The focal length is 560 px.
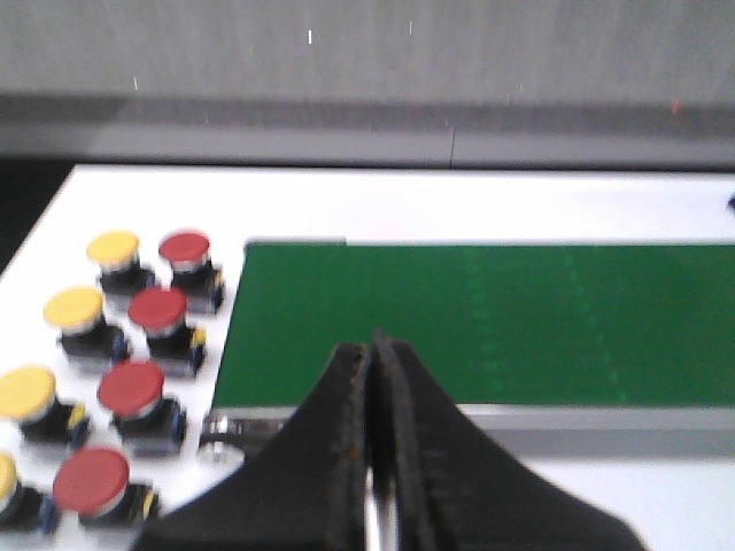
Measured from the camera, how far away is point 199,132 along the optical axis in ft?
1.953

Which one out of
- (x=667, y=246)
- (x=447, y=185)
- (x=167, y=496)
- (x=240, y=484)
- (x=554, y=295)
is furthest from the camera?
(x=447, y=185)

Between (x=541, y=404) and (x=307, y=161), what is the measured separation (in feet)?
1.250

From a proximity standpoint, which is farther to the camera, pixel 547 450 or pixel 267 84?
pixel 267 84

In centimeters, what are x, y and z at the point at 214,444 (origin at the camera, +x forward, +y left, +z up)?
(31.9, 8.7, -11.0)

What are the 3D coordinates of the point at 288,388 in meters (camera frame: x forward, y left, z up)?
(0.346, 0.049, -0.085)

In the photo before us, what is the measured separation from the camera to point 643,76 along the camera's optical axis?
550 millimetres

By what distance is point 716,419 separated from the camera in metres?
0.340

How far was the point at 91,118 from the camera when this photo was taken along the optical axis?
587 millimetres

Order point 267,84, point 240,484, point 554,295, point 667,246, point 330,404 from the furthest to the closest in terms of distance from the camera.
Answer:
point 267,84 > point 667,246 > point 554,295 > point 330,404 > point 240,484

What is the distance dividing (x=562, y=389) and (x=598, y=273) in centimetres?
10.9

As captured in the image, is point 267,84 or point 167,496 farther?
point 267,84

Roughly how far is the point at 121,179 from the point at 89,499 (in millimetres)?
392

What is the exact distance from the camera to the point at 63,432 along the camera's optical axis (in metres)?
0.362

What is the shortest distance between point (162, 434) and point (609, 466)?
0.294 metres

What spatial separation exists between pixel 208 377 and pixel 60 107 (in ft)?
1.122

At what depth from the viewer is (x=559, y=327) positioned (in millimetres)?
381

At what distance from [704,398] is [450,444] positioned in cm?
33.2

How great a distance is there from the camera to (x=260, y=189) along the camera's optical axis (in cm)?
59.6

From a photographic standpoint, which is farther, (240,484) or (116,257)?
(116,257)

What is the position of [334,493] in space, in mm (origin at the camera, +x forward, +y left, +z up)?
(63, 4, -27)

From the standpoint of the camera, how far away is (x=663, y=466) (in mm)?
379

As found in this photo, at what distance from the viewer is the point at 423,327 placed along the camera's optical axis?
381mm
